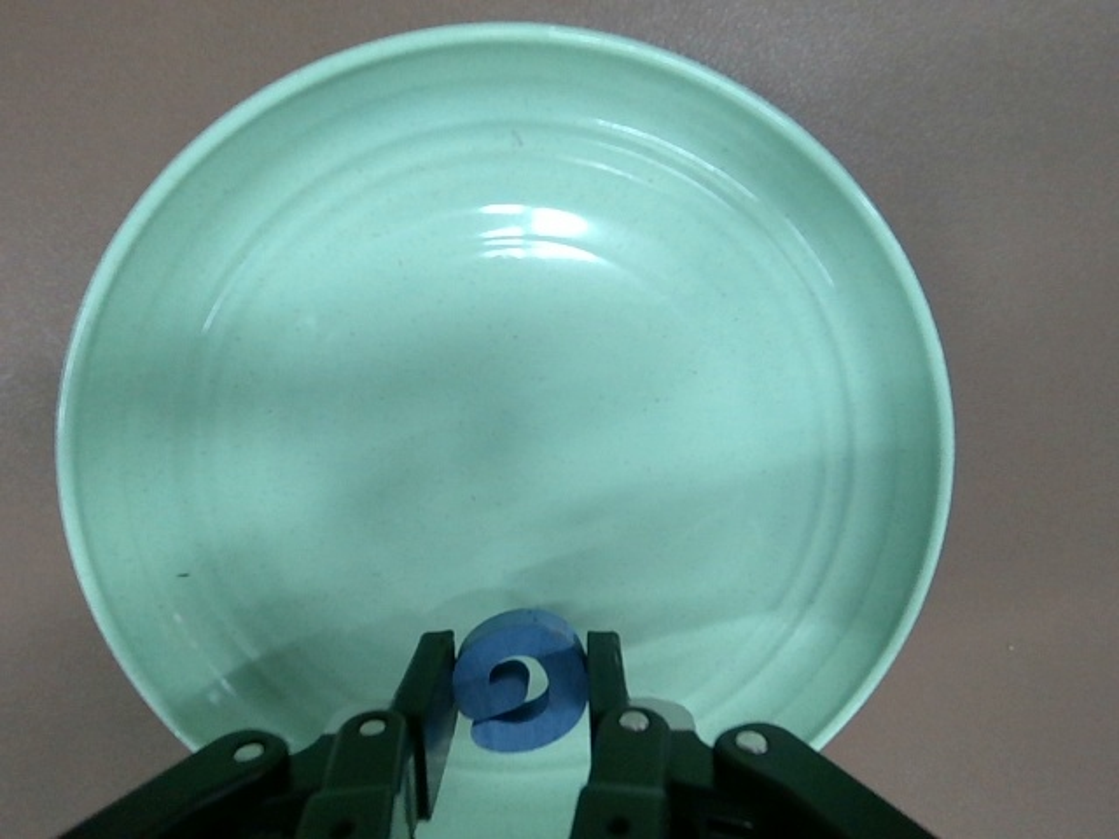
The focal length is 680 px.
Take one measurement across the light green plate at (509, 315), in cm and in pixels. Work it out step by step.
Real span ≈ 18.7 cm
Opposite edges: (63, 386), (946, 383)
Span in pixels = sqrt((946 - 63)^2 + (386 - 383)^2) = 883 px
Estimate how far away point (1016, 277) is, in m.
0.17
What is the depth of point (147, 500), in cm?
15.8
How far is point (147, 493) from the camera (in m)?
0.16
